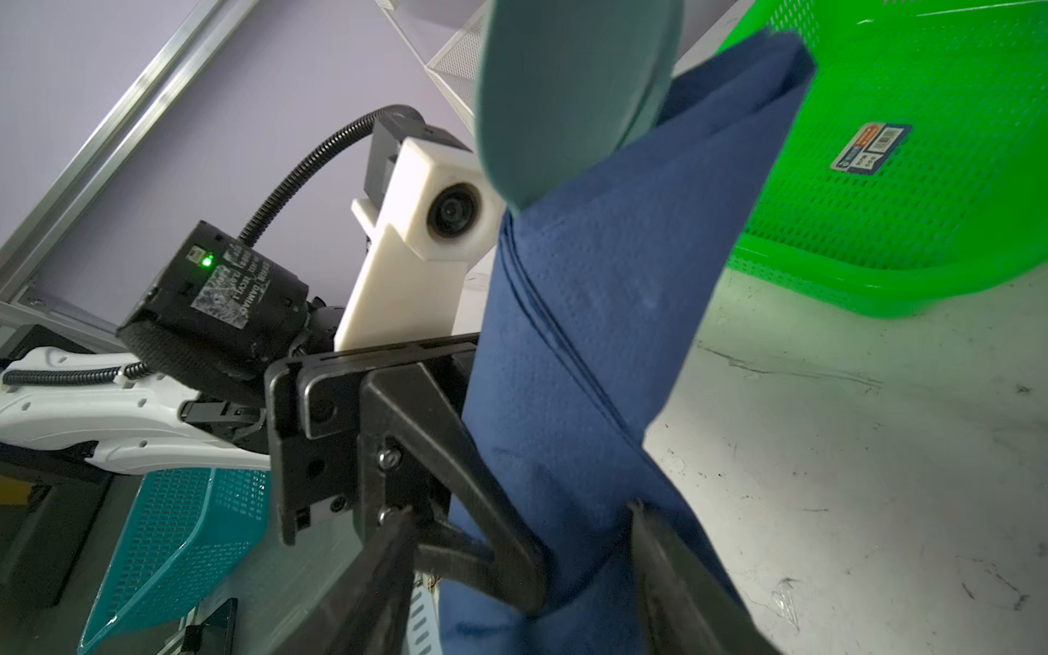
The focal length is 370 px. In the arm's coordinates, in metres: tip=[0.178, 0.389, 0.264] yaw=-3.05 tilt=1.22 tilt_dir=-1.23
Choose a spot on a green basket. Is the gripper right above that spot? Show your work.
Green basket: pixel (918, 233)
Where the gripper would land: (513, 526)
Error right in the picture ≈ 0.220 m
Error up in the picture ≈ 0.203 m
Picture right, in the arm's axes = (cos(yaw), sin(yaw)) = (cos(-3.05), sin(-3.05)) = (-0.996, -0.091)
Picture up, in the arm's axes = (-sin(yaw), cos(yaw)) = (0.091, -0.996)
Move = error right · picture right + error up · picture up = 0.220 · (-0.996, -0.091) + 0.203 · (0.091, -0.996) = (-0.201, -0.222) m
Goal = tip + move = (0.178, 0.389) + (-0.201, -0.222) = (-0.023, 0.167) m
Distance to move = √((-0.201)² + (-0.222)²) = 0.299 m
Lined up (within 0.02 m)? 0.299 ≥ 0.02, so no
